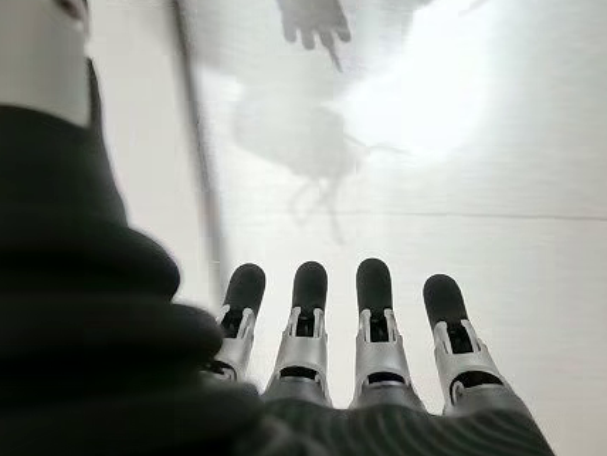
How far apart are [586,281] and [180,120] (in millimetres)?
604

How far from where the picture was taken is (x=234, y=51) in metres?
0.58

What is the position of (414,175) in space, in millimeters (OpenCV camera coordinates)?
(158, -75, 619)

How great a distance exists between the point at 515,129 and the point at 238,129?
1.233 feet

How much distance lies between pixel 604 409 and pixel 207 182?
705 mm

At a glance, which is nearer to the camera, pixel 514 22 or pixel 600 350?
pixel 514 22

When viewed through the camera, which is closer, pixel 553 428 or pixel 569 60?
pixel 569 60

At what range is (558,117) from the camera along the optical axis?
0.57 m

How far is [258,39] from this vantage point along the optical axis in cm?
57.2

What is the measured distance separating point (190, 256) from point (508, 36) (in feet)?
1.58

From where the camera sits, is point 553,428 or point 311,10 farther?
point 553,428

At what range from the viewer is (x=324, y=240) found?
0.65 m

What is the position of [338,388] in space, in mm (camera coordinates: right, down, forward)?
(59, 262, 769)

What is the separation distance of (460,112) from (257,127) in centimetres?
27.7

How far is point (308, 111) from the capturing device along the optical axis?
1.969ft

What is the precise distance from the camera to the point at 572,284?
0.66m

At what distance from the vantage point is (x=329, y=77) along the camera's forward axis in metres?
0.58

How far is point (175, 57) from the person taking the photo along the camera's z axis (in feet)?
1.64

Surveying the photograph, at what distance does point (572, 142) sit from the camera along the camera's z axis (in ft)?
1.89

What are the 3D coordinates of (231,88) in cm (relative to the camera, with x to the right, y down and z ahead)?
(-9.7, -19.1, 60.0)

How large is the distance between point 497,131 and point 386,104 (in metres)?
0.15
